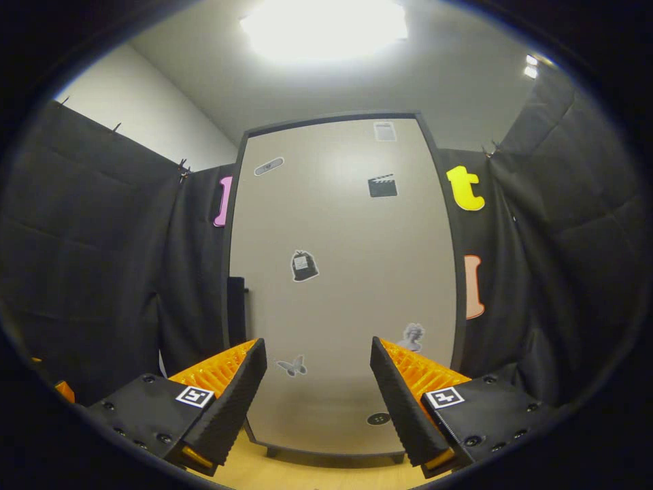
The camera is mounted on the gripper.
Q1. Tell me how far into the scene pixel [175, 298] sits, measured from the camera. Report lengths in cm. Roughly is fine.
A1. ~73 centimetres

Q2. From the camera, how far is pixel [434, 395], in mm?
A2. ~65 millimetres

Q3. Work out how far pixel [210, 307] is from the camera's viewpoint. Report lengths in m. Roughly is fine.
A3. ~0.74 metres

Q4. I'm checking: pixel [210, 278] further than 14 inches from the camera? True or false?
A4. true

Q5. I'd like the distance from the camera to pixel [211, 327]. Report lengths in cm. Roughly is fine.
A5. ~72 centimetres

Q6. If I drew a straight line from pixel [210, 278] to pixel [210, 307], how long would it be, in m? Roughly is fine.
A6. ~0.14 metres

